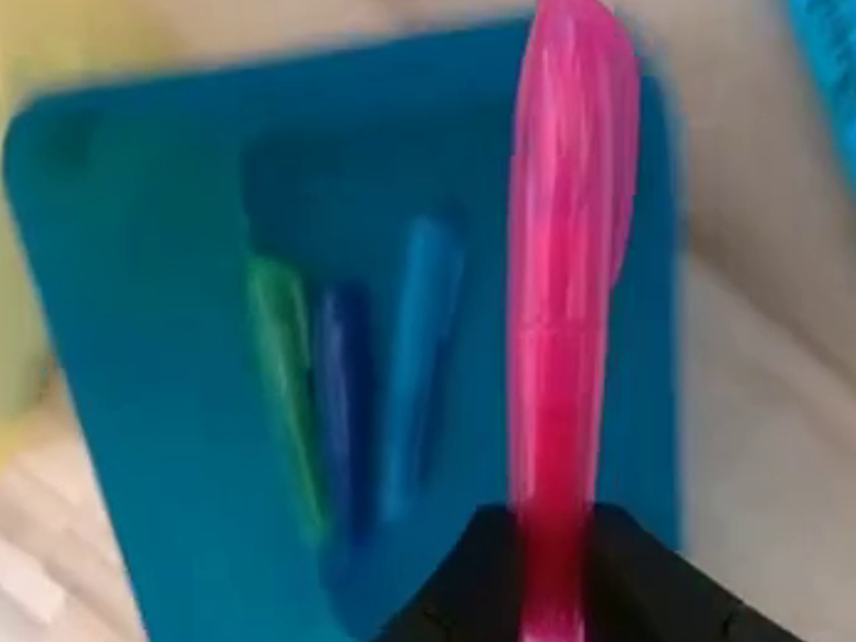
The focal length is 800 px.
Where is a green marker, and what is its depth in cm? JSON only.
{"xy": [275, 287], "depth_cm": 21.5}
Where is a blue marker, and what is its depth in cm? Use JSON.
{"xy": [839, 18], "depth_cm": 15.2}
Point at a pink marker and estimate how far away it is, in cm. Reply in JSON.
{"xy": [578, 109], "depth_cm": 9.0}
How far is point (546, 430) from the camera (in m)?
0.09
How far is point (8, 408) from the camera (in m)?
0.24
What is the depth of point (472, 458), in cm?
22.7
